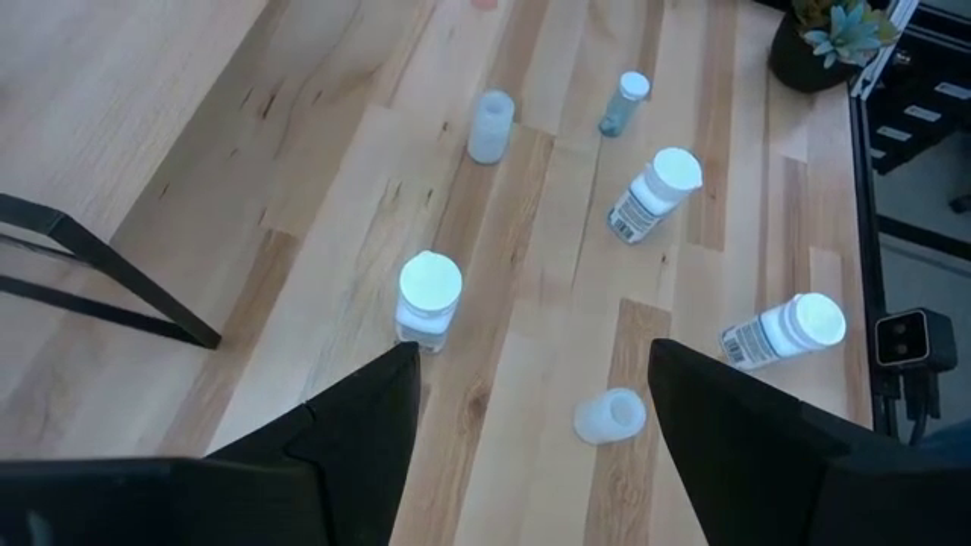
**Would it be false to say the white bottle at (669,179) is to the right of the labelled bottle at (430,281) from the camera's view?**
No.

**Measuring how far the white bottle at (669,179) is from the labelled bottle at (430,281), with the tape's end hooked on the labelled bottle at (430,281), which way does the tape run across the photo: right or left?**
Right.

